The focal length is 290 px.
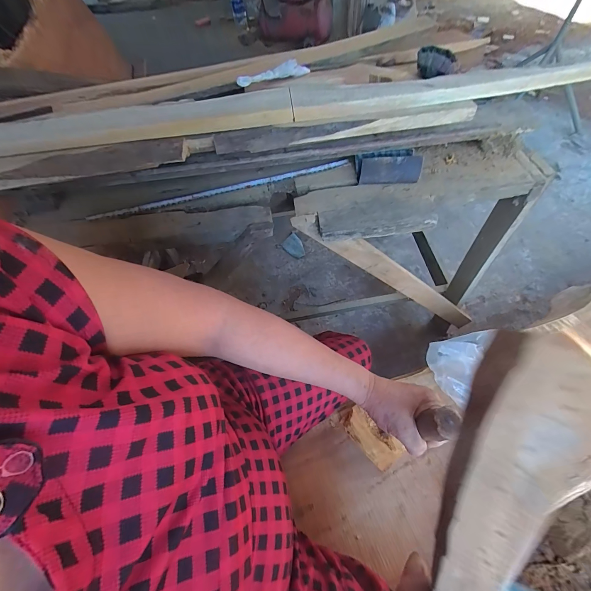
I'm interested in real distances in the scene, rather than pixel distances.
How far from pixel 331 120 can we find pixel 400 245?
0.90 metres

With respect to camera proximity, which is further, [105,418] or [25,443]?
[105,418]

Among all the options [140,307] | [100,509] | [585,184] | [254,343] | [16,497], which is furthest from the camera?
[585,184]

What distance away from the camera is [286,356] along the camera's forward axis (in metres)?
0.33

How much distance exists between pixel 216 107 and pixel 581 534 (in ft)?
2.90

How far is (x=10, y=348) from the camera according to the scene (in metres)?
0.14

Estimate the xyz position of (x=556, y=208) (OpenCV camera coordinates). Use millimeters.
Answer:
(1205, -401, 1348)

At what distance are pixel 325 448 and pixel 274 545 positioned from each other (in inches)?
9.95

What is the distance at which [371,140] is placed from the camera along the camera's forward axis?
19.04 inches

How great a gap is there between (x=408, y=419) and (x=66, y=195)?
644 millimetres

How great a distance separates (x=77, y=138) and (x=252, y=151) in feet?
0.89

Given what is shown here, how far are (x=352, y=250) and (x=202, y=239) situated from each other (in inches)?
10.94

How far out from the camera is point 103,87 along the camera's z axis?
1.856 feet

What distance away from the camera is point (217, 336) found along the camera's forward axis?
0.969ft

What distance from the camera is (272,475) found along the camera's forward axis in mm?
317

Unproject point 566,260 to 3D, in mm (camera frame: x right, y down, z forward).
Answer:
(1081, -138, 1167)

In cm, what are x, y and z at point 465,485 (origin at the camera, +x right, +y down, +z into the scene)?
(10.6, 11.9, 18.3)

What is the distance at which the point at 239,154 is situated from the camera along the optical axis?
482mm

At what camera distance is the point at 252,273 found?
122.6cm

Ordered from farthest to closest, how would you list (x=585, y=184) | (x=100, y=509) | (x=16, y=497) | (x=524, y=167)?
(x=585, y=184) → (x=524, y=167) → (x=100, y=509) → (x=16, y=497)

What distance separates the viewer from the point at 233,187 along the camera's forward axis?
1.814 ft

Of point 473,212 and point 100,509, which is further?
point 473,212

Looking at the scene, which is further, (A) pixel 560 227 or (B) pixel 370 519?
(A) pixel 560 227
